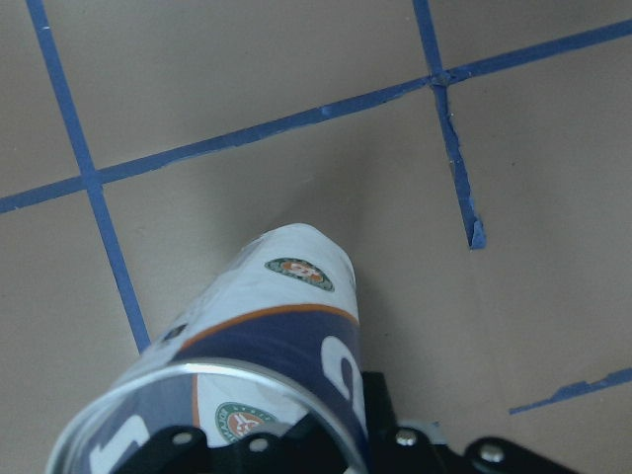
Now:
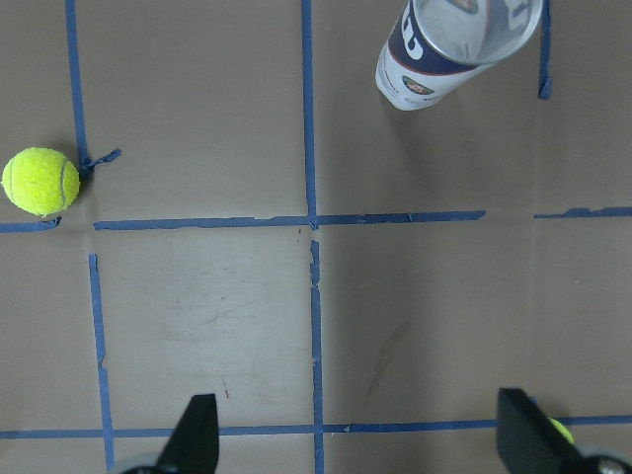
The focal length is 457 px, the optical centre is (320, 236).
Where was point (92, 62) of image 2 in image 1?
out of view
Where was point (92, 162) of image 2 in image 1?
out of view
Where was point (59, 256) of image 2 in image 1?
out of view
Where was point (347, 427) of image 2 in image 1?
out of view
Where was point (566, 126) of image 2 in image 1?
[521, 278]
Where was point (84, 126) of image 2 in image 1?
out of view
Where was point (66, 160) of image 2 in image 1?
out of view
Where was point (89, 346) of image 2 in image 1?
out of view
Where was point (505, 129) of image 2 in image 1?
[433, 304]
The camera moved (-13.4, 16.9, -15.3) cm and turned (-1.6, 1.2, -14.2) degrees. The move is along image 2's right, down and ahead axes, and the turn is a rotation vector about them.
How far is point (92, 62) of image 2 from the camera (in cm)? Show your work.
Match in image 1: out of view, so can't triangulate
Depth ≈ 47.0 cm
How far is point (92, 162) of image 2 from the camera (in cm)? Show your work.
Match in image 1: out of view, so can't triangulate
Depth ≈ 48.3 cm
